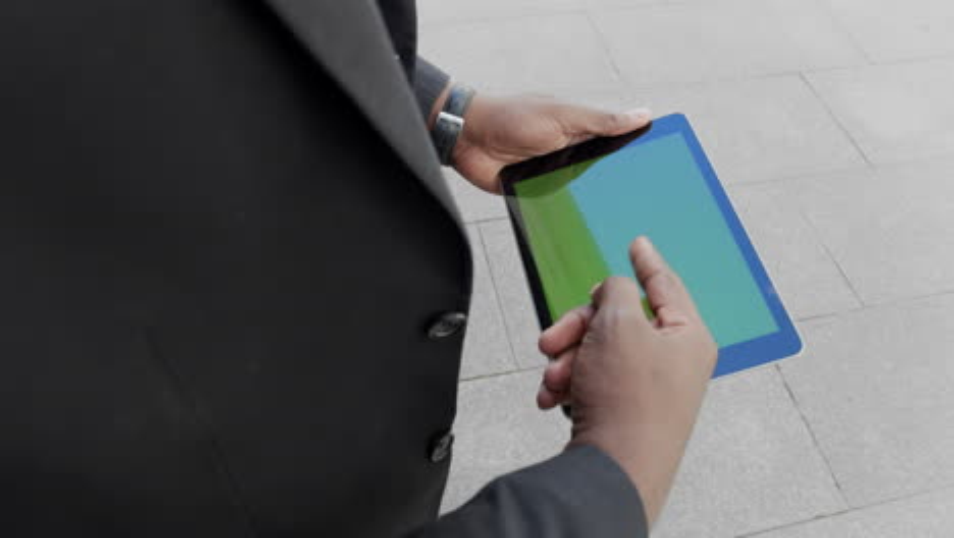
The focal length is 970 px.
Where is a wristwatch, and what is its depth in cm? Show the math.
Position in the image: (451, 123)
Edges: (441, 162), (461, 86)
Span in the image = sqrt((461 - 441)^2 + (162 - 86)^2) = 79 px
Actual span: about 6.6 cm
Distance = focal length * actual span / span in the image = 970 * 6.6 / 79 = 81.0 cm
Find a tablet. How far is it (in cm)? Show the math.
Position in the image: (659, 208)
Edges: (518, 164), (800, 339)
Span in the image = sqrt((800 - 518)^2 + (339 - 164)^2) = 332 px
Actual span: about 25.8 cm
Distance = focal length * actual span / span in the image = 970 * 25.8 / 332 = 75.4 cm
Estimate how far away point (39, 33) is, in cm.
43.3
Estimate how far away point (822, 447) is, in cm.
113.9
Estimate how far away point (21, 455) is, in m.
0.508
